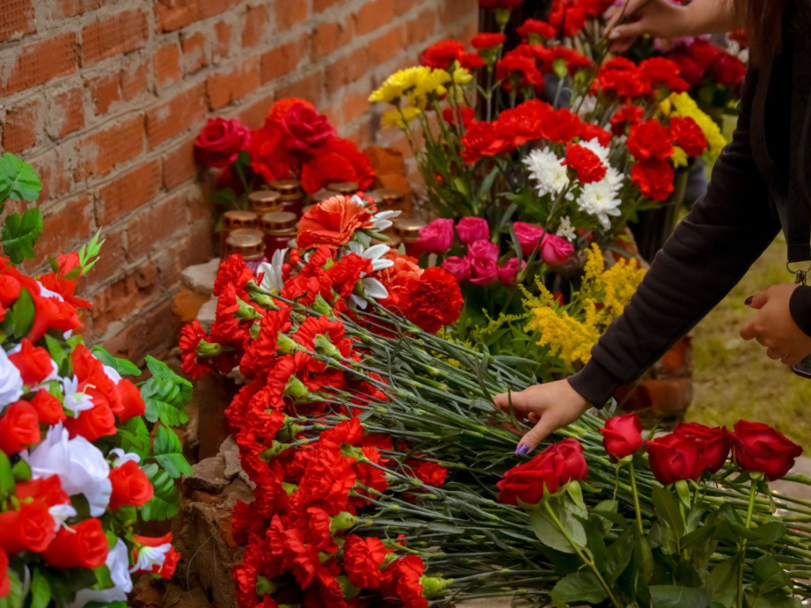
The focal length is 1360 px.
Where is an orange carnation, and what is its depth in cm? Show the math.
Location: (332, 223)
Edges: (296, 238), (366, 208)
Size in pixels = √((366 − 296)² + (238 − 208)²) = 76 px
Actual size ≈ 11.7 cm
Depth = focal length × actual size / size in pixels = 1360 × 11.7 / 76 = 209.4 cm
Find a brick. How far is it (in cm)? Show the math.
Location: (176, 115)
Edges: (146, 136), (203, 94)
Size in pixels = √((203 − 146)² + (136 − 94)²) = 71 px
Actual size ≈ 13.5 cm
Depth = focal length × actual size / size in pixels = 1360 × 13.5 / 71 = 258.6 cm
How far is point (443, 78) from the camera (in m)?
2.626
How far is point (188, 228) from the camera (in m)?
2.705
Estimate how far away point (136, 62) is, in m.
2.434
